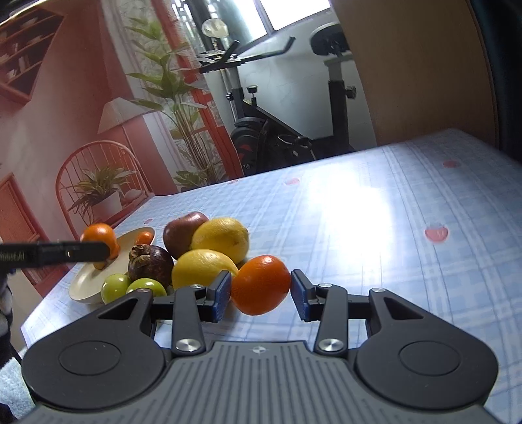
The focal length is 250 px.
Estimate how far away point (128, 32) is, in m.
0.78
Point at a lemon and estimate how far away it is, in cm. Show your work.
Position in the image: (225, 236)
Edge pixels: (198, 228), (249, 246)
Apparent size = √((249 − 198)² + (246 − 228)²) = 54 px
Real size ≈ 5.7 cm
Depth = focal length × real size ÷ apparent size = 250 × 5.7 ÷ 54 = 26.4 cm
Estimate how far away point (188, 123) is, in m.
1.07
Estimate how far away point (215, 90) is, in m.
1.34
